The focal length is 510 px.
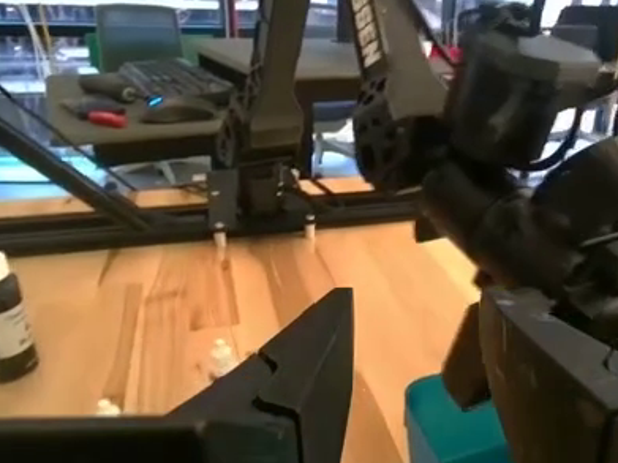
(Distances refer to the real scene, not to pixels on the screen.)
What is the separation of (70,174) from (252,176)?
0.617 feet

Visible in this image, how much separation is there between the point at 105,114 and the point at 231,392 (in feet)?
2.902

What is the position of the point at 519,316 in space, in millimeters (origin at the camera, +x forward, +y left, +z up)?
(84, -36, -15)

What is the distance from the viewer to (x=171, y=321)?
478 mm

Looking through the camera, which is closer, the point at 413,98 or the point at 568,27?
the point at 413,98

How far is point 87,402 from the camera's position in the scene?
39.1 centimetres

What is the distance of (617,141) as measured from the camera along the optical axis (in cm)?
21.6

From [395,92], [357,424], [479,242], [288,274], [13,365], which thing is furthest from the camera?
[288,274]

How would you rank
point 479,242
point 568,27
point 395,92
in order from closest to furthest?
point 479,242
point 395,92
point 568,27

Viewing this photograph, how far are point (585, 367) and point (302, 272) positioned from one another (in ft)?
1.607

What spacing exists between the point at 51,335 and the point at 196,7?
3.125 meters

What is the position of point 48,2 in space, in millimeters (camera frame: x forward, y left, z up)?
(3068, 1462, 1300)

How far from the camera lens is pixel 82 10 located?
3.104m

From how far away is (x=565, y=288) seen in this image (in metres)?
0.222

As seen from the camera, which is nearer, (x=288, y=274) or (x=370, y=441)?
(x=370, y=441)

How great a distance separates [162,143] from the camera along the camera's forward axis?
0.837m

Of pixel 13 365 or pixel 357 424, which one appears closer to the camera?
pixel 357 424

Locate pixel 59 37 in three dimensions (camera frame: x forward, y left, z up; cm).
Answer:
(313.0, 142.8, 112.6)

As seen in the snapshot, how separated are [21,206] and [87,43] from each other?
282.9cm

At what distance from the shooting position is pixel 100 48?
2.933 metres

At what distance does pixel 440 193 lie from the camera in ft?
0.943

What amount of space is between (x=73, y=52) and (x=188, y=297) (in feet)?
10.316

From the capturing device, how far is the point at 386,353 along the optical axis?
42.7 centimetres
